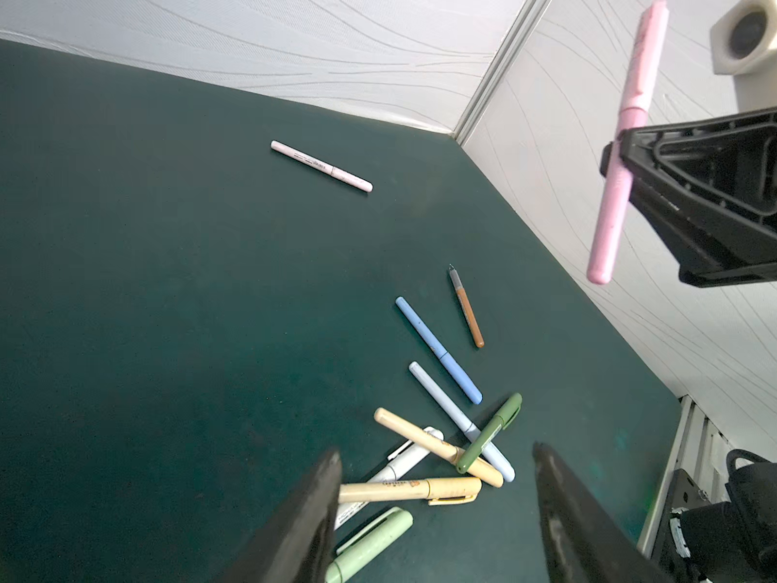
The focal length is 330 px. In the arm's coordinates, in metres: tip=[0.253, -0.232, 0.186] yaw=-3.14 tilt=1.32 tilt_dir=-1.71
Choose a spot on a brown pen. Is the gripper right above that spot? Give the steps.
Brown pen: at (466, 306)
Going straight down, the gripper lands at: (290, 567)
Gap right in the image ≈ 0.144 m
Gap up in the image ≈ 0.255 m
Image right, in the arm's axes = (cos(yaw), sin(yaw)) = (cos(-3.14), sin(-3.14)) = (-1.000, -0.002)
Image up, in the arm's axes = (-sin(yaw), cos(yaw)) = (0.002, -1.000)
Move = gap right × image right + gap up × image up = 0.144 × (-1.000, -0.002) + 0.255 × (0.002, -1.000) = (-0.143, -0.255) m
Target = tip + move = (0.253, -0.232) + (-0.143, -0.255) = (0.110, -0.487) m
Length of the move = √((-0.143)² + (-0.255)²) = 0.292 m
Lined up (within 0.02 m)? 0.292 ≥ 0.02, so no
